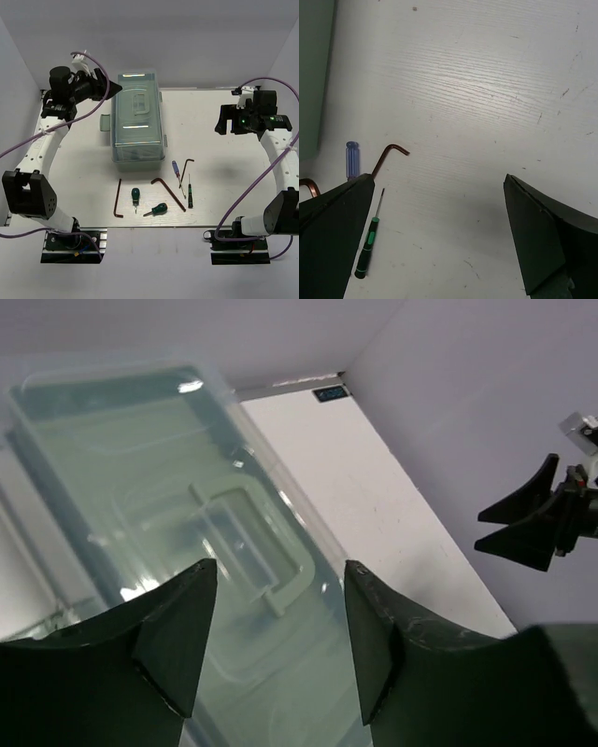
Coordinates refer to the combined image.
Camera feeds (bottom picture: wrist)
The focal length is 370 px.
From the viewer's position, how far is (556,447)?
26.36 inches

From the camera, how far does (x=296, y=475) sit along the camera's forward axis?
0.648 meters

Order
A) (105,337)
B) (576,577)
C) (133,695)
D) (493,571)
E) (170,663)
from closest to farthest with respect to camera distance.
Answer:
(133,695), (170,663), (105,337), (576,577), (493,571)

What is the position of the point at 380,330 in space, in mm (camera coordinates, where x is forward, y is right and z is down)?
(805, 197, -433)

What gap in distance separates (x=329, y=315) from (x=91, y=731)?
0.719 metres

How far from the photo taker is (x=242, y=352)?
23.44 inches

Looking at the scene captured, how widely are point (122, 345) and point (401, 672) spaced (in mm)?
506

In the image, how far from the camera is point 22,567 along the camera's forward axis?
1.254ft

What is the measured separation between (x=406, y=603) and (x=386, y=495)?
2.234 feet

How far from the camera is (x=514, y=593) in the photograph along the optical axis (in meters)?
0.819

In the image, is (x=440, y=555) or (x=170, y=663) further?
(x=440, y=555)

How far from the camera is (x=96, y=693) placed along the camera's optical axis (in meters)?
0.061

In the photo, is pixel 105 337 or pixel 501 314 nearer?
pixel 105 337

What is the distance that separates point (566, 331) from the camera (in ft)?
1.982

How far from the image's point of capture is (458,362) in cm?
72.5

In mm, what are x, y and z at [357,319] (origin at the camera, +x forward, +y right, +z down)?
(715, 129, -407)

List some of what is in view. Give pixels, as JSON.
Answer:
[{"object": "handle", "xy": [252, 551]}, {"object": "translucent lid", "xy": [140, 485]}]

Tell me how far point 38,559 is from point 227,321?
39.2 cm
